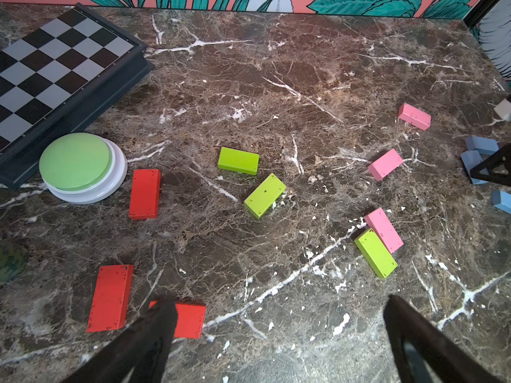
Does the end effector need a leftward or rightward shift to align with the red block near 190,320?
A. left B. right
A
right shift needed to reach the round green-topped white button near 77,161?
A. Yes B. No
B
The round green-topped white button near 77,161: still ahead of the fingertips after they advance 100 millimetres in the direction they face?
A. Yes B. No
A
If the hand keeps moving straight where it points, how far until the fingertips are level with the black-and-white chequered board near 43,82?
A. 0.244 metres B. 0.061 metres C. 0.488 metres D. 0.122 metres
A
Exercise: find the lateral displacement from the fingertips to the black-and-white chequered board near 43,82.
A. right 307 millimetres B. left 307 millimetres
B
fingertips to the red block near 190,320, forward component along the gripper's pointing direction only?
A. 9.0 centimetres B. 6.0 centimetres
A
